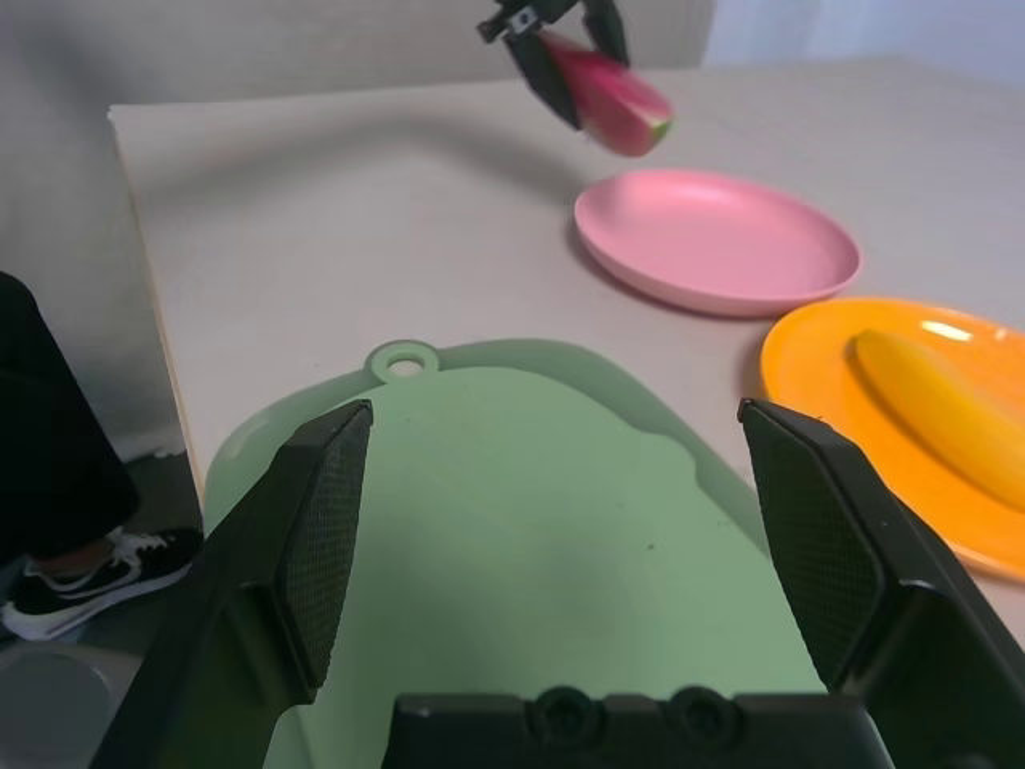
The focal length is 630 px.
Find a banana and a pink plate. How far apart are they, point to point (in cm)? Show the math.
Banana: at (969, 431), depth ≈ 27.7 cm
Pink plate: at (713, 244), depth ≈ 43.5 cm
Gap in the image plane ≈ 13.3 cm
Depth gap = 43.5 − 27.7 = 15.8 cm
Total distance = √(gap in the image plane² + depth gap²) = √(13.3² + 15.8²) = 20.7 cm
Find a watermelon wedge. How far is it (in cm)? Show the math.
Position in the image: (625, 112)
Edges: (555, 60), (659, 140)
Apparent size = √((659 − 555)² + (140 − 60)²) = 131 px
Actual size ≈ 8.5 cm
Depth = focal length × actual size / apparent size = 630 × 8.5 / 131 = 40.9 cm
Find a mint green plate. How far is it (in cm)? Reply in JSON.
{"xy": [550, 543], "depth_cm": 24.1}
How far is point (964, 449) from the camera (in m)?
0.276
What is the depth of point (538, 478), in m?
0.264
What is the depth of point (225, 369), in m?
0.306
